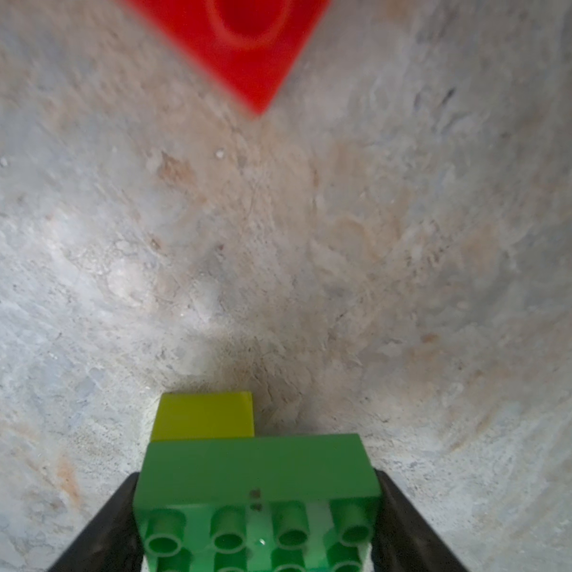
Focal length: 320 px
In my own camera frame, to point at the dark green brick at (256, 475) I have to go up.
